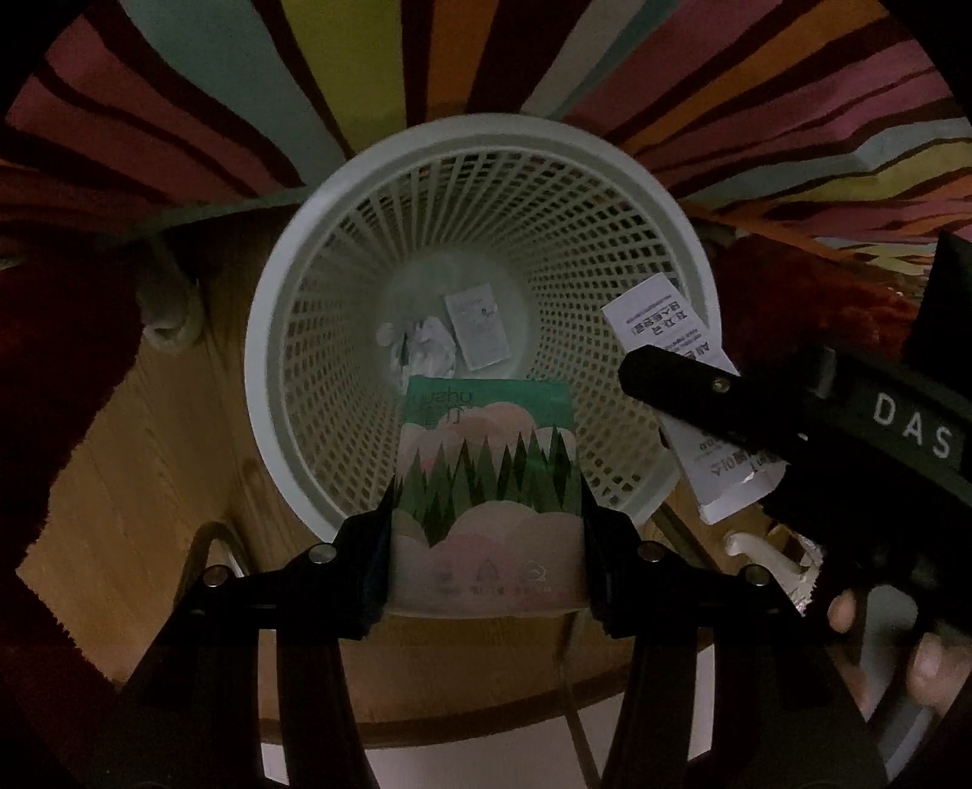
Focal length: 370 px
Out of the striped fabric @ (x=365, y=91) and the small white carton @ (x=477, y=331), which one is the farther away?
The small white carton
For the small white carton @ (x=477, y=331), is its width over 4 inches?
Nope
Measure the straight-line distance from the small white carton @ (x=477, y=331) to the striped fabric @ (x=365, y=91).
~27.3 centimeters
